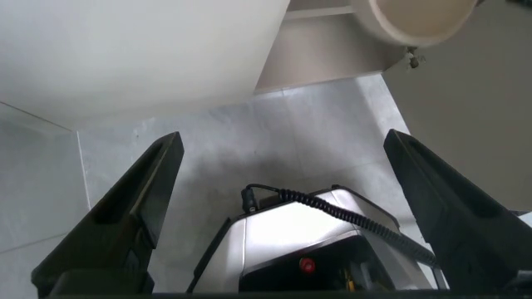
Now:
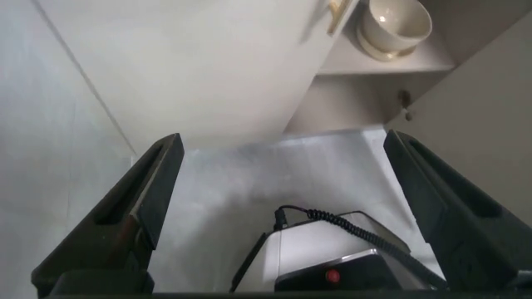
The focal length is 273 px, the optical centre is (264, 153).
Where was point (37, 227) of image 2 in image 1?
out of view
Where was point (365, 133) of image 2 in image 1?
[359, 79]
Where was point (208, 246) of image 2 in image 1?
[177, 221]
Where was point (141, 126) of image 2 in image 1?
[51, 103]
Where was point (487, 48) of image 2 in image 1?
out of view
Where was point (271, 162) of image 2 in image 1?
[246, 121]
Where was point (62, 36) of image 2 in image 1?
out of view
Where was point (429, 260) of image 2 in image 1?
hidden
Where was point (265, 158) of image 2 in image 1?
[239, 116]
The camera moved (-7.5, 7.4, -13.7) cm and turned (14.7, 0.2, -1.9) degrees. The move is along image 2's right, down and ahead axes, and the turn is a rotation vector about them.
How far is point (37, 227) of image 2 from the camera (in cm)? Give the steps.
Same point in image 1: out of view, so can't triangulate
Estimated depth ≈ 30.2 cm
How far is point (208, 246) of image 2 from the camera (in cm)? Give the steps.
Same point in image 1: (177, 221)
Lens distortion: small
Without the rotation = (177, 221) rotated by (-14.7, -0.2, 1.9) degrees = (163, 299)
Parallax in y = 299 - 246 = 53 px
Pixels from centre = 299 - 153 = 146 px
Depth = (focal length × move down - pixels from centre × move ahead) / parallax = (273 × 7.4 - 146 × (-13.7)) / 53 = (2020.2 - (-2000.2)) / 53 = 4020.4 / 53 = 75.9 cm
